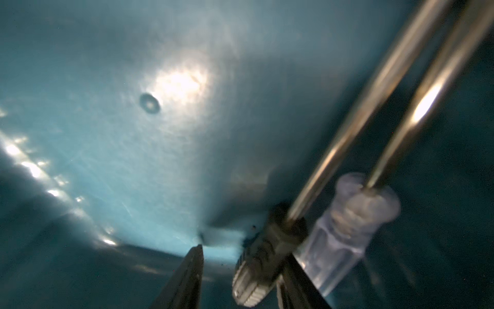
**Question:** Which one is the hand closer to, the storage box at [128, 138] or the black-handled screwdriver at [260, 263]?
**Answer:** For the storage box at [128, 138] versus the black-handled screwdriver at [260, 263], the item nearer the tool tip is the black-handled screwdriver.

